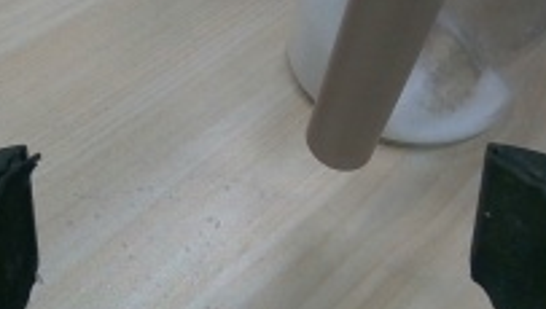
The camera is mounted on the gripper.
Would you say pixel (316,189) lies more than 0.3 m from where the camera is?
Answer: no
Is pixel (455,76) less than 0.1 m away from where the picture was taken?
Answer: no
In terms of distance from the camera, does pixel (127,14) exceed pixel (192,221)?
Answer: yes
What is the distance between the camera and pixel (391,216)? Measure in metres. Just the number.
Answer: 0.177
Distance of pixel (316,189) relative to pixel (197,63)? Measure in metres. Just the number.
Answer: 0.063
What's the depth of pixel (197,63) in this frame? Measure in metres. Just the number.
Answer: 0.203
